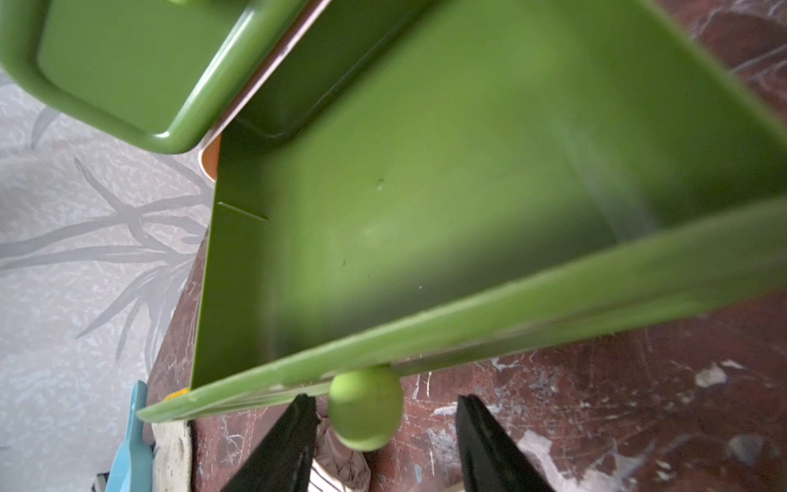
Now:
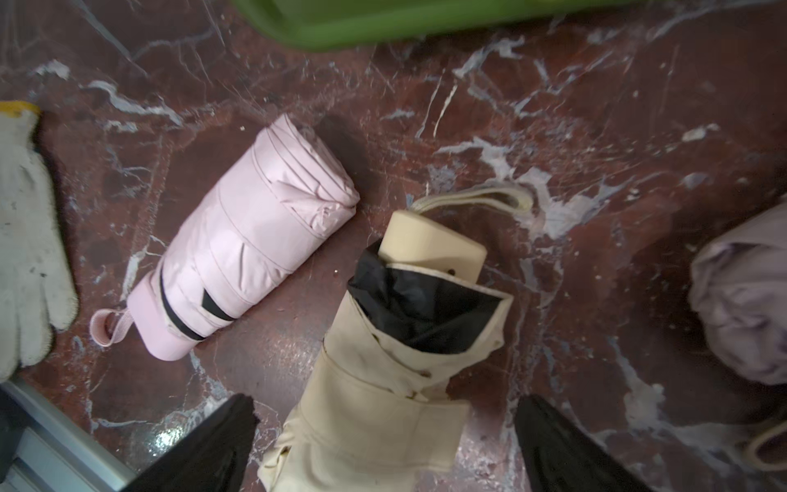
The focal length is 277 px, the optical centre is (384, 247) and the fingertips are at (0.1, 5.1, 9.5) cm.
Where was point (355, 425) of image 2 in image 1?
out of view
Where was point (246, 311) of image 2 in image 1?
out of view
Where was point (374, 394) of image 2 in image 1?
out of view
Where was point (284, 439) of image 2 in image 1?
out of view
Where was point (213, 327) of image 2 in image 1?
out of view
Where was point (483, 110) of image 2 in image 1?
[464, 366]
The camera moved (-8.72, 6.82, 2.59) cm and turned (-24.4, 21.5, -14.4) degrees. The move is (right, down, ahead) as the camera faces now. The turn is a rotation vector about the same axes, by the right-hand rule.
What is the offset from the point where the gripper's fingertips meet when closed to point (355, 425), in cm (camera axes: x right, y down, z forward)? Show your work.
In image 1: out of view, so can't triangulate
Depth by eye ≈ 11.6 cm
Right of the camera ≈ -1.2 cm
Down from the camera ≈ 6.9 cm
From the fingertips = (right, down, depth) - fingertips = (-1.2, 6.9, 11.6) - (0.1, 5.1, 9.5) = (-1.3, 1.8, 2.1) cm
Would closing now pinch that exact spot? no
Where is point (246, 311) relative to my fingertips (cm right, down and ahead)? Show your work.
In image 1: out of view, so can't triangulate
Depth by eye ≈ 18.7 cm
Right of the camera ≈ -9.3 cm
Down from the camera ≈ 4.0 cm
From the fingertips = (right, down, depth) - fingertips = (-9.3, 4.0, 18.7) - (0.1, 5.1, 9.5) = (-9.4, -1.1, 9.2) cm
Would closing now pinch that exact spot? no
